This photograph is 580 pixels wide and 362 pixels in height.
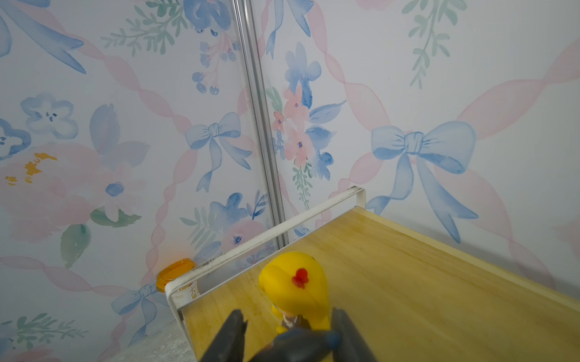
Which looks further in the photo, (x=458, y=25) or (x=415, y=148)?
(x=415, y=148)

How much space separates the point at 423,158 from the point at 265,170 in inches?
16.75

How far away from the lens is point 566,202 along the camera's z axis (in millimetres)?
227

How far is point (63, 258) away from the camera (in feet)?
1.513

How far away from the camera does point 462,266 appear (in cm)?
17.1

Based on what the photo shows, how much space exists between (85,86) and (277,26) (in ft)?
1.228

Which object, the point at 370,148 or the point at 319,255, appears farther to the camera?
the point at 370,148

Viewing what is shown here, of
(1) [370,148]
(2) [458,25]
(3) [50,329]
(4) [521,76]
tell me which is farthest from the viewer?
(3) [50,329]

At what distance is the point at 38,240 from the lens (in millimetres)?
434

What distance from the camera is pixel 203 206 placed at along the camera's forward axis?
0.608 metres

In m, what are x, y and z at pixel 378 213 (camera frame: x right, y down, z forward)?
(0.159, 0.055, 0.422)

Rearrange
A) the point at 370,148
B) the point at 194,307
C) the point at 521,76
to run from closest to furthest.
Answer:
the point at 194,307 → the point at 521,76 → the point at 370,148

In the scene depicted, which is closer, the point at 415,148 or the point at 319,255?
the point at 319,255

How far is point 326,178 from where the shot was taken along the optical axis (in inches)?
20.18

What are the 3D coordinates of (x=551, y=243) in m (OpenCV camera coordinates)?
(0.274, 0.061, 0.244)

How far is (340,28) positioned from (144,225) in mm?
543

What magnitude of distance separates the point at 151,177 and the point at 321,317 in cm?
51.4

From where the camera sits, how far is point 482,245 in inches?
11.68

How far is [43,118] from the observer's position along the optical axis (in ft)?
1.335

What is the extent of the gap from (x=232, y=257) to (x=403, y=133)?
290 millimetres

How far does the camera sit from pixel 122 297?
542mm

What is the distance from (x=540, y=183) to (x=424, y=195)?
0.396 ft

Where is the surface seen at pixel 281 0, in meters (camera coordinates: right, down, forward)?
(-0.016, -0.324, 0.464)
